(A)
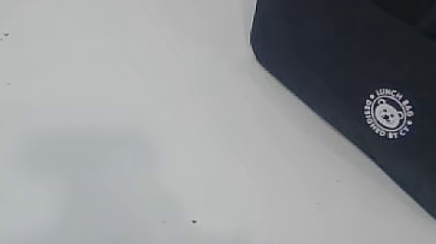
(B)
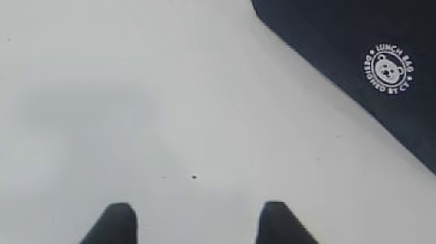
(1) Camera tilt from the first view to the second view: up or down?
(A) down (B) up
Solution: A
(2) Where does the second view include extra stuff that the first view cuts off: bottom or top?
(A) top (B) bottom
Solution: B
